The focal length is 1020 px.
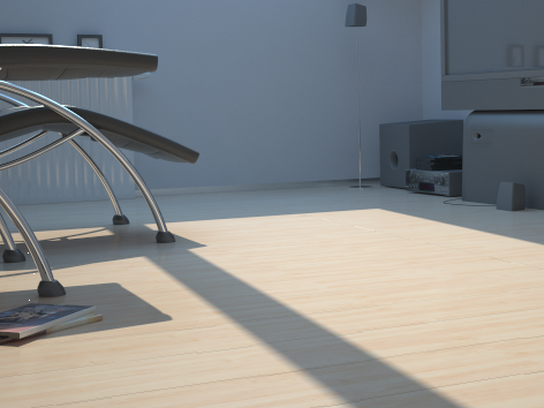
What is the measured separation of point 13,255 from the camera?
145 inches

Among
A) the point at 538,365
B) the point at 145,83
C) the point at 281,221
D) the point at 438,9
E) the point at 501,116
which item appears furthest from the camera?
the point at 438,9

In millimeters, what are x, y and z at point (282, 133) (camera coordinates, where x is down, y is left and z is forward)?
(-460, -73, 6640)

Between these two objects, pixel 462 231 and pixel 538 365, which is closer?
pixel 538 365

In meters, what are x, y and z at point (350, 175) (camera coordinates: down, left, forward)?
(-0.19, -0.53, 6.84)

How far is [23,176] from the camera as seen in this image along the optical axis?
5.96 metres

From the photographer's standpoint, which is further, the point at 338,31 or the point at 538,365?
the point at 338,31

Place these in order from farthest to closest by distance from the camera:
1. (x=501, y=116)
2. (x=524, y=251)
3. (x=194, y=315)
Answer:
(x=501, y=116) → (x=524, y=251) → (x=194, y=315)

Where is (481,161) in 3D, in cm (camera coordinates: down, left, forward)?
(-22, -111, 534)

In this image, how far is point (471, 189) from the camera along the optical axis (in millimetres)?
5421

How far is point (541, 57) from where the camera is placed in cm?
493

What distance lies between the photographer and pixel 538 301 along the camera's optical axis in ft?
8.68

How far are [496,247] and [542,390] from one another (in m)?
1.89

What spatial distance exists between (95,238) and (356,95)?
2.93 metres

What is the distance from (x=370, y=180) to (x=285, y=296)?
13.5 ft

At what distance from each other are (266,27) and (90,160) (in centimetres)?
218

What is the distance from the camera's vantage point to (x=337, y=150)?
22.3ft

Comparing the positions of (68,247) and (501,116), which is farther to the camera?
(501,116)

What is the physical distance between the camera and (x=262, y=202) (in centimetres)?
575

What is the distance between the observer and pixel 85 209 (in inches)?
221

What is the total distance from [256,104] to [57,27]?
51.3 inches

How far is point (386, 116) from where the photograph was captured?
22.7ft

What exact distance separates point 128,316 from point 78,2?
384cm
